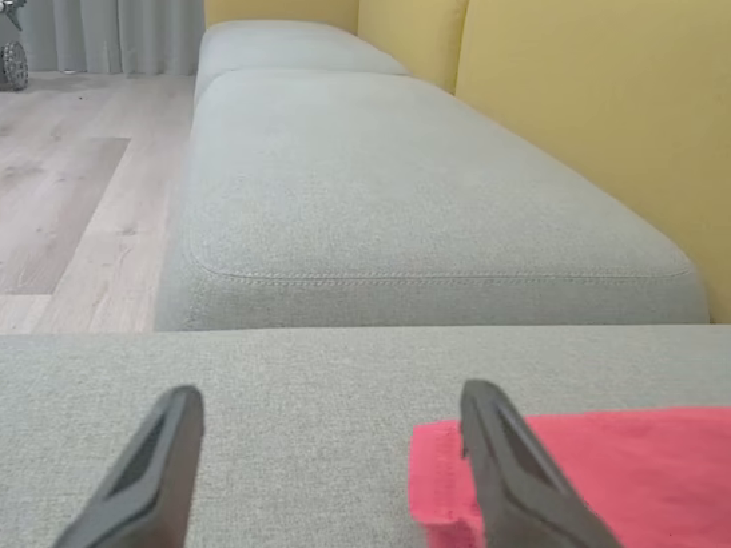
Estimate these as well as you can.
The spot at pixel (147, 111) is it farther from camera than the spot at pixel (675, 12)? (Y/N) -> Y.
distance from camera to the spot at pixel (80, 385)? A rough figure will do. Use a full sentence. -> Looking through the camera, the spot at pixel (80, 385) is about 35 centimetres away.
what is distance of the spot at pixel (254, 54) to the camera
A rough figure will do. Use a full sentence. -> The spot at pixel (254, 54) lies at roughly 179 centimetres from the camera.
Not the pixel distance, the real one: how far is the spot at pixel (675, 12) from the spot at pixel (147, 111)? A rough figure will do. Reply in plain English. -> Straight-line distance, the spot at pixel (675, 12) to the spot at pixel (147, 111): 230 centimetres.
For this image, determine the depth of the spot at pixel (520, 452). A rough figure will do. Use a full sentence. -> Seen from the camera, the spot at pixel (520, 452) lies at a depth of 9 centimetres.
